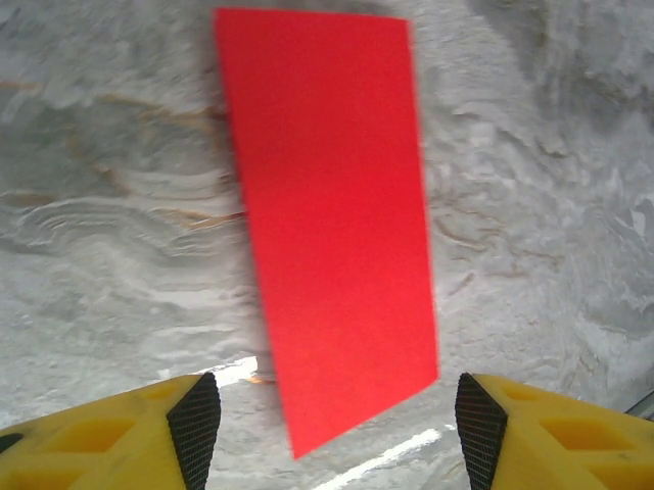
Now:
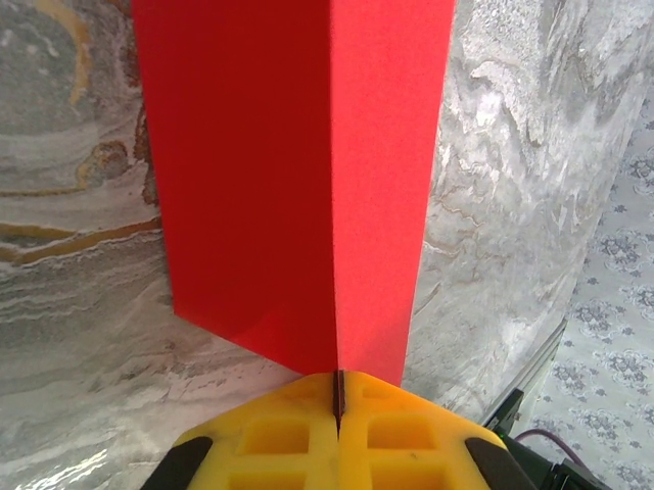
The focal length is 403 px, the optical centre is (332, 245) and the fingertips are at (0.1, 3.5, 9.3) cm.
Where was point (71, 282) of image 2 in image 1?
[211, 239]
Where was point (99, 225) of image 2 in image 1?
[222, 213]
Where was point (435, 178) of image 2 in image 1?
[440, 187]
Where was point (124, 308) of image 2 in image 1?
[235, 256]
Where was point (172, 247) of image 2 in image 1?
[254, 223]
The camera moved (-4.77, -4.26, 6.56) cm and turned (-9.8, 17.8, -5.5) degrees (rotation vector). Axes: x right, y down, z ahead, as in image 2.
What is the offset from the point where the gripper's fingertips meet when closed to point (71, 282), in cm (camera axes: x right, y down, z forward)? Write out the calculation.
In image 1: (211, 239)
Lens distortion: small
Without the rotation = (211, 239) rotated by (9.8, -17.8, 5.5) degrees = (55, 141)
Parallax in y = 141 - 282 = -141 px
Pixels from centre = 141 - 245 = -104 px
Depth = (focal length × move down - pixels from centre × move ahead) / parallax = (403 × (-4.26) - (-104) × 6.56) / (-141) = (-1716.78 - (-682.24)) / (-141) = -1034.54 / (-141) = 7.3 cm
Right of the camera = (x - centre x) × depth / focal length = (71 - 332) × 7.3 / 403 = -4.7 cm
Down from the camera = (y - centre y) × depth / focal length = (282 - 245) × 7.3 / 403 = 0.7 cm
Offset = (right, down, depth) - fingertips = (-4.7, 0.7, 7.3) - (0.1, 3.5, 9.3) = (-4.8, -2.8, -2.0) cm
Is that point where the fingertips would close? no
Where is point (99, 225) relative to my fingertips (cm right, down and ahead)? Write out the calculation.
In image 1: (222, 213)
Lens distortion: small
Without the rotation = (222, 213) rotated by (9.8, -17.8, 5.5) degrees = (71, 112)
Parallax in y = 112 - 225 = -113 px
Pixels from centre = 112 - 245 = -133 px
Depth = (focal length × move down - pixels from centre × move ahead) / parallax = (403 × (-4.26) - (-133) × 6.56) / (-113) = (-1716.78 - (-872.48)) / (-113) = -844.3 / (-113) = 7.5 cm
Right of the camera = (x - centre x) × depth / focal length = (99 - 332) × 7.5 / 403 = -4.3 cm
Down from the camera = (y - centre y) × depth / focal length = (225 - 245) × 7.5 / 403 = -0.4 cm
Offset = (right, down, depth) - fingertips = (-4.3, -0.4, 7.5) - (0.1, 3.5, 9.3) = (-4.4, -3.9, -1.8) cm
Is that point where the fingertips would close? no
